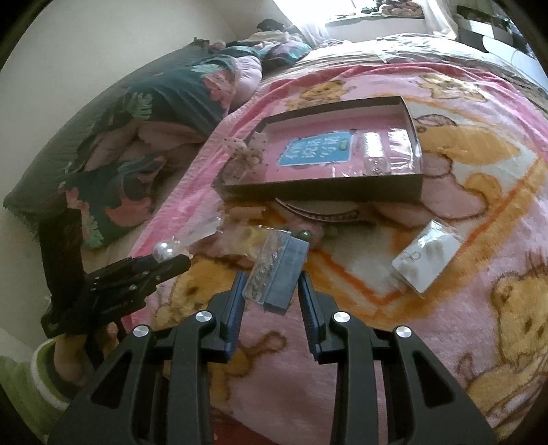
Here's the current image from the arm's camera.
Input: Who's farther from the camera here, the spot at [236, 295] or the spot at [414, 292]?
Output: spot at [414, 292]
Input: Given 90 millimeters, is the spot at [194, 338] nearer the camera than that? Write 1 for yes and 0 for no.
Output: 1
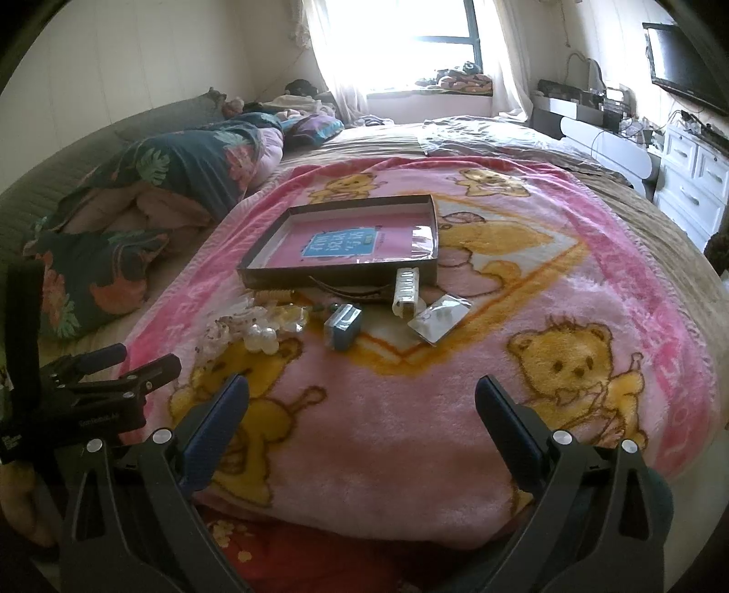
Input: Who's farther from the camera here, the spot at [167, 105] or the spot at [428, 231]?
Output: spot at [167, 105]
Input: Given 28 millimeters, is the spot at [185, 461] nearer the camera than that? Write 1 for yes and 0 for no.
Output: 0
